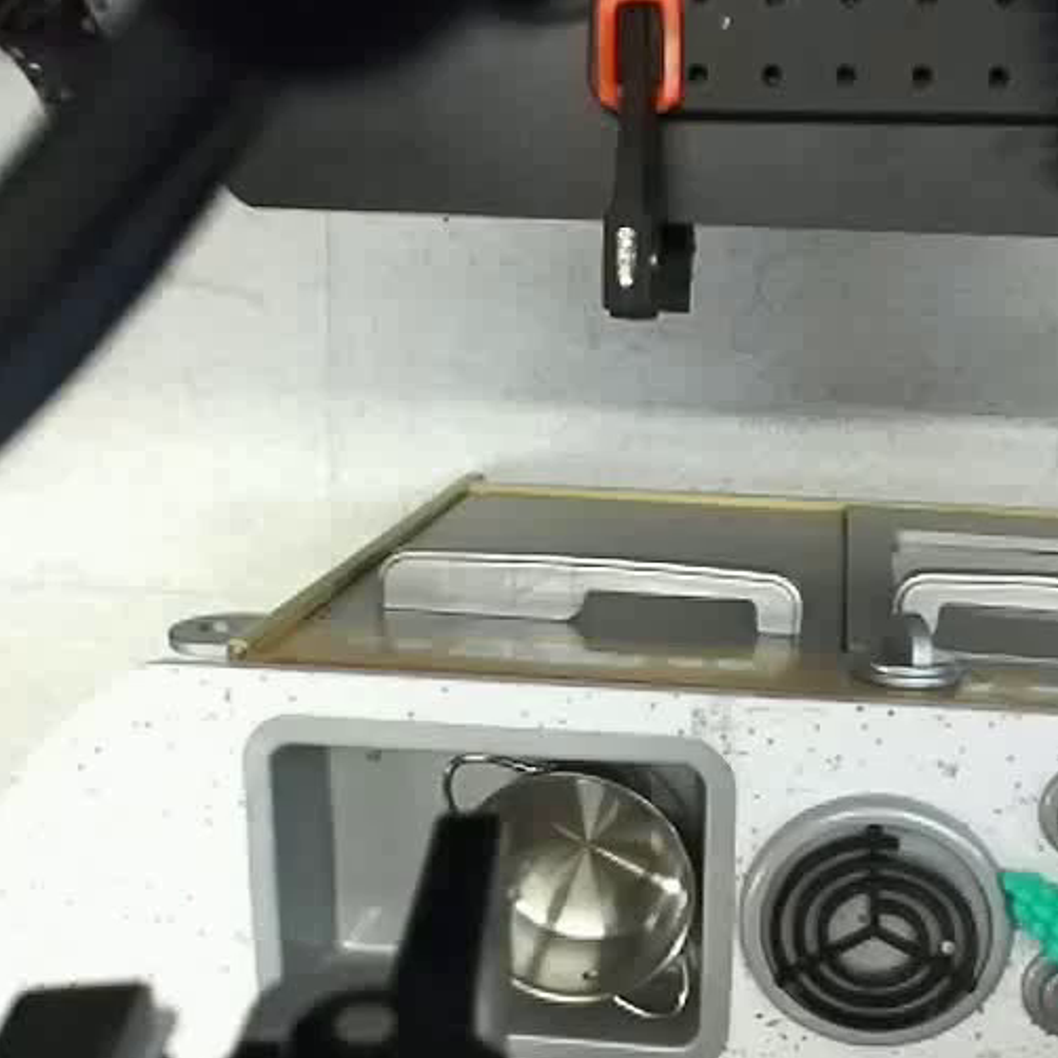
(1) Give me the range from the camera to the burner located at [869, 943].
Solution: approx. 775 mm
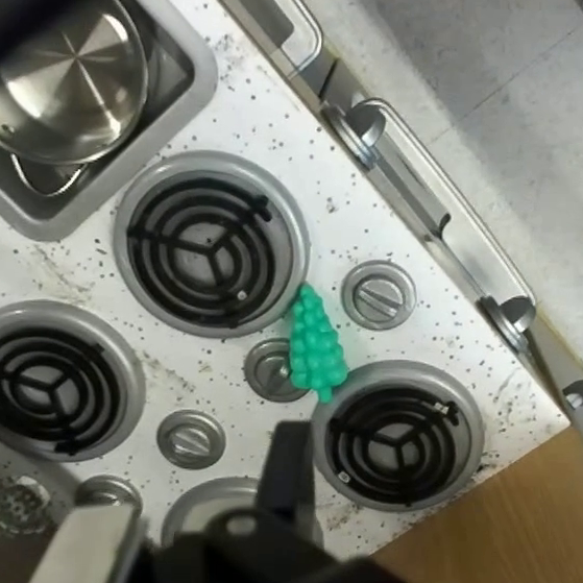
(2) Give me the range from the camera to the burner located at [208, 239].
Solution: approx. 526 mm
